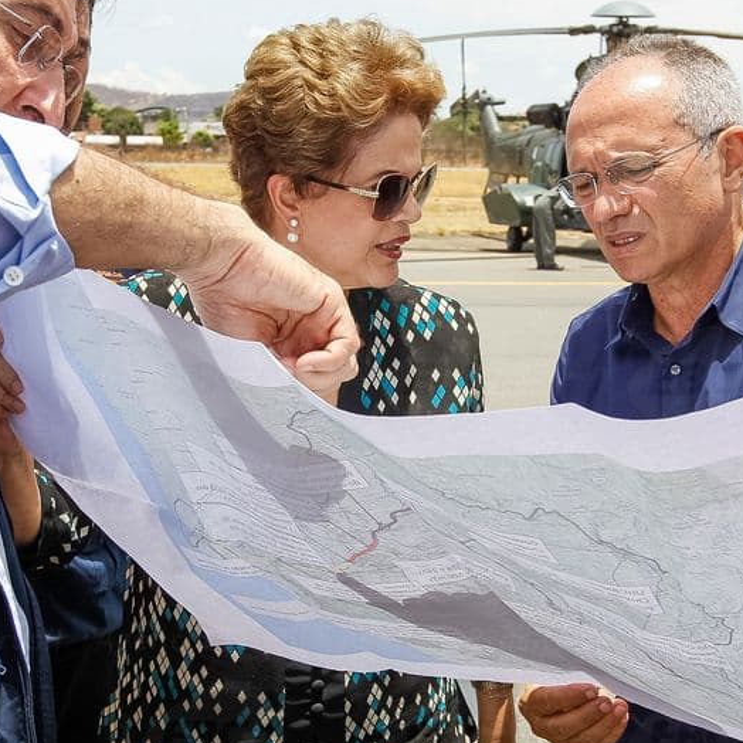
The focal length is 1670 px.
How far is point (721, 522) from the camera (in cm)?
90.7
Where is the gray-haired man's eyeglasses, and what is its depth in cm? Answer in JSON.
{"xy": [33, 34], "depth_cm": 108.0}
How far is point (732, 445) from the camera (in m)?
0.874
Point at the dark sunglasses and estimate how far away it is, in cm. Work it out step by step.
Location: (390, 190)
Edge pixels: (305, 177), (433, 189)
Size in pixels = √((433 − 305)² + (189 − 177)²) = 129 px
True size ≈ 11.3 cm
Depth = focal length × true size ÷ size in pixels = 1670 × 11.3 ÷ 129 = 146.3 cm
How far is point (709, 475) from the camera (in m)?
0.891
